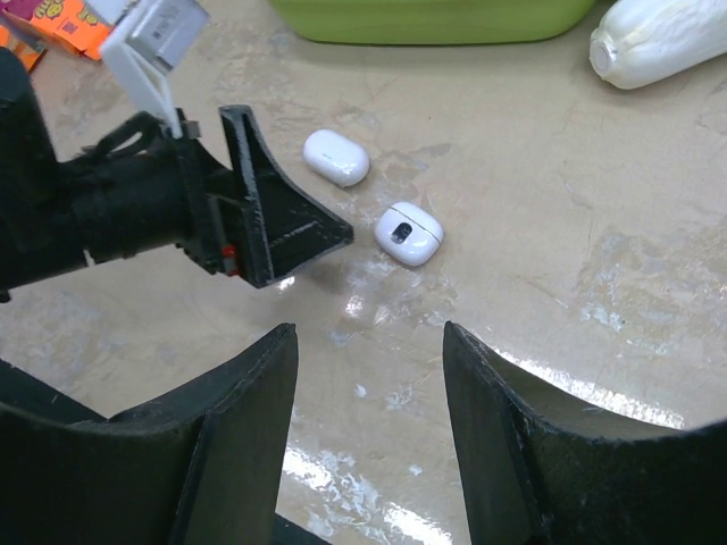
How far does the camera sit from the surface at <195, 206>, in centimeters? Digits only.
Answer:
25.0
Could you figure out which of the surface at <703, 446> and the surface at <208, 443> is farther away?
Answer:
surface at <208, 443>
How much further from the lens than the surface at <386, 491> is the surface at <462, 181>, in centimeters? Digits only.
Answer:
6.5
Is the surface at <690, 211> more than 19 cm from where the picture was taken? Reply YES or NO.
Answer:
YES
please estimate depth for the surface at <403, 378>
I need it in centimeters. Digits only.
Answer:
34.6
